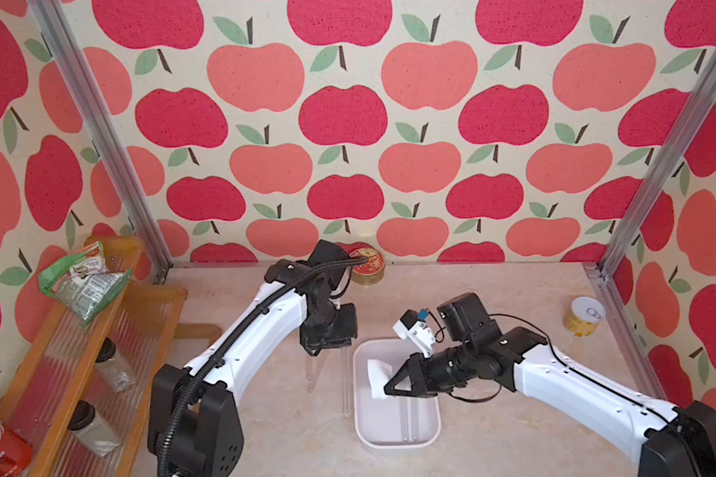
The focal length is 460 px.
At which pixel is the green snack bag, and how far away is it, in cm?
(82, 280), 74.3 cm
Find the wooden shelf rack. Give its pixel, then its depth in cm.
(65, 403), 65.6 cm
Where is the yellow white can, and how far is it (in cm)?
(585, 315), 105.7 cm
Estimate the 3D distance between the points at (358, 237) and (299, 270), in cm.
58.4
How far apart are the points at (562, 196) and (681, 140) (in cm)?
24.8
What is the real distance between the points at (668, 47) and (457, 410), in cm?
79.6
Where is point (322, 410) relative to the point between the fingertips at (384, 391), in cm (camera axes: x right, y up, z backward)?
-12.1, -6.8, -16.0
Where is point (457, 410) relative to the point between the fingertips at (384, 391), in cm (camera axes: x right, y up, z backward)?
16.0, -7.0, -16.5
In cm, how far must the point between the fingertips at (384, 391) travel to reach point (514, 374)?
26.1
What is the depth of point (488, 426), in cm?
94.5
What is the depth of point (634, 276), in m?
1.161
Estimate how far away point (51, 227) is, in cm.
82.1
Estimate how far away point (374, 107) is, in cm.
95.5
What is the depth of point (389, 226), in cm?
118.0
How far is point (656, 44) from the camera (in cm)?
85.7
